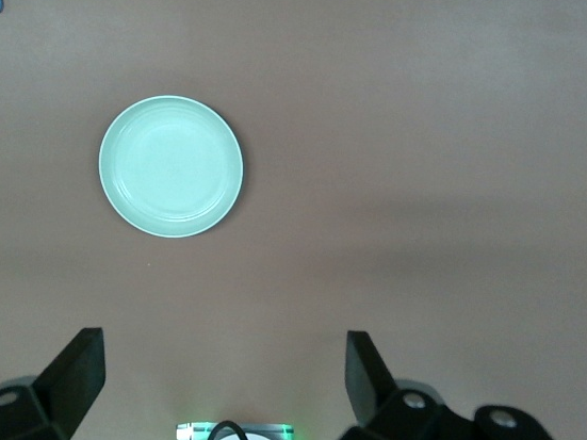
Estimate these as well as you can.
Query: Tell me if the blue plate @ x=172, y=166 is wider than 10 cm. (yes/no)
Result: yes
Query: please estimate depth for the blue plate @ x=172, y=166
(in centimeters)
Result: 58.9 cm
